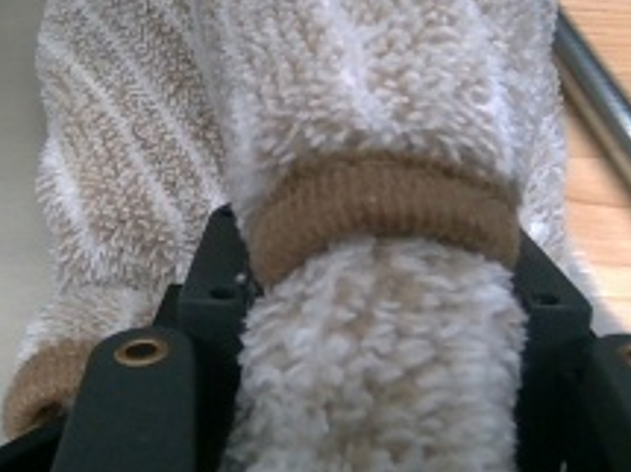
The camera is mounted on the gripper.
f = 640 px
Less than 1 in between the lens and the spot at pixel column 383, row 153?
nope
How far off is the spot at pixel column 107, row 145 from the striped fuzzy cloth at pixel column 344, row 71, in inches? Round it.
about 2 in
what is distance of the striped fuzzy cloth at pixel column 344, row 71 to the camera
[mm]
about 80 mm
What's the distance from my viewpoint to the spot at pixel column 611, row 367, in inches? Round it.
about 3 in
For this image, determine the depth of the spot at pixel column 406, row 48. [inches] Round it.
about 3 in
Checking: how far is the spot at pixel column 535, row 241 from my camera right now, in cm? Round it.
about 9 cm
